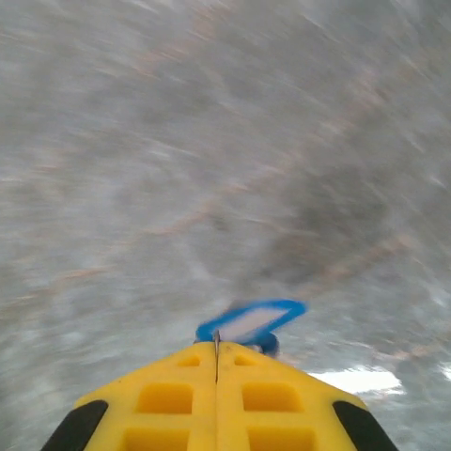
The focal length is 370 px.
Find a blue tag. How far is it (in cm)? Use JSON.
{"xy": [245, 324], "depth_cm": 15.4}
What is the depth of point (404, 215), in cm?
13.2
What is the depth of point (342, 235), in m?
0.139
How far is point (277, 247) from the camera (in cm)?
14.7
